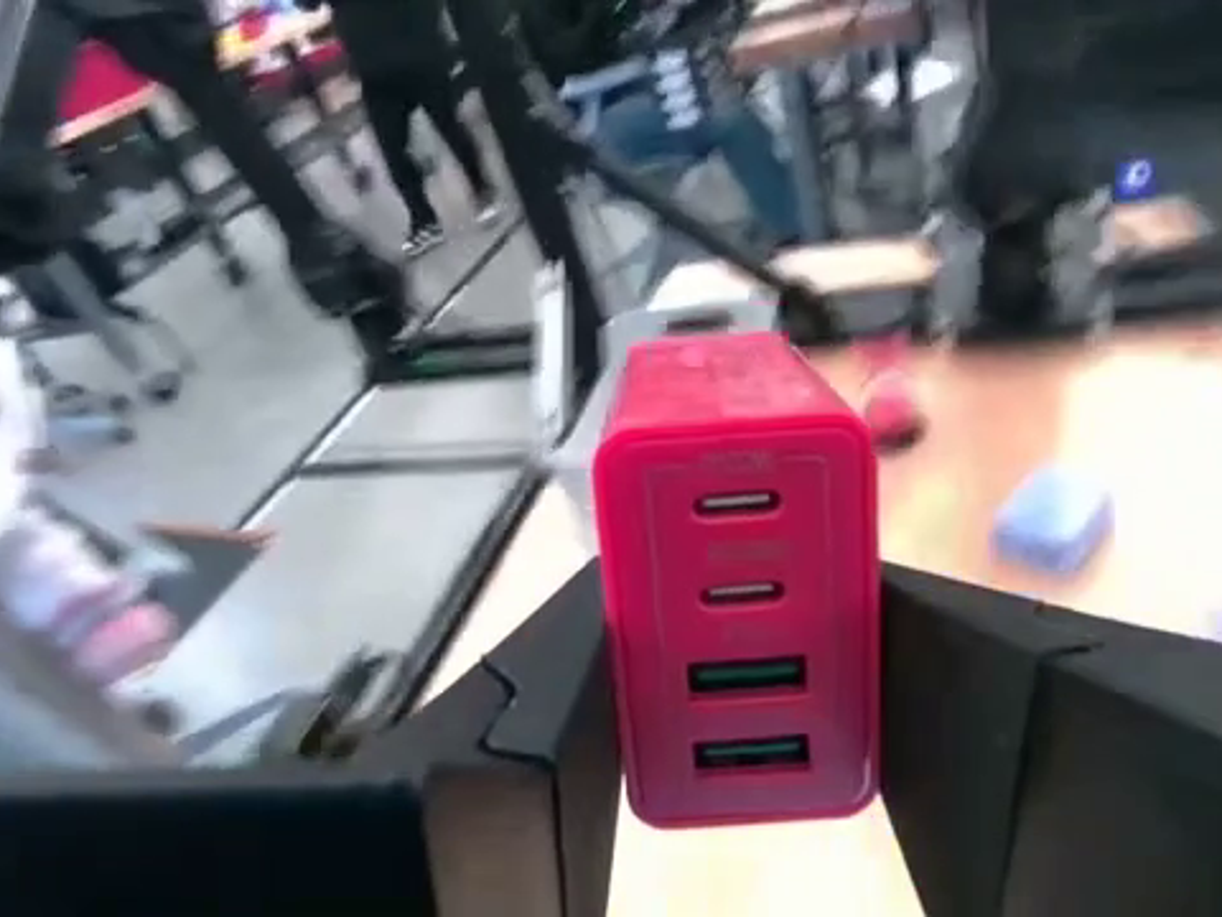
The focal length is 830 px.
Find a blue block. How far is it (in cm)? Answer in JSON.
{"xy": [1055, 520], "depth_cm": 44.5}
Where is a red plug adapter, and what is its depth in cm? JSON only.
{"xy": [731, 459], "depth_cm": 7.7}
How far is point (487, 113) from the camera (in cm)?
63.3
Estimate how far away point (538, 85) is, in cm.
63.8
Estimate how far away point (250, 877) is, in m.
0.036
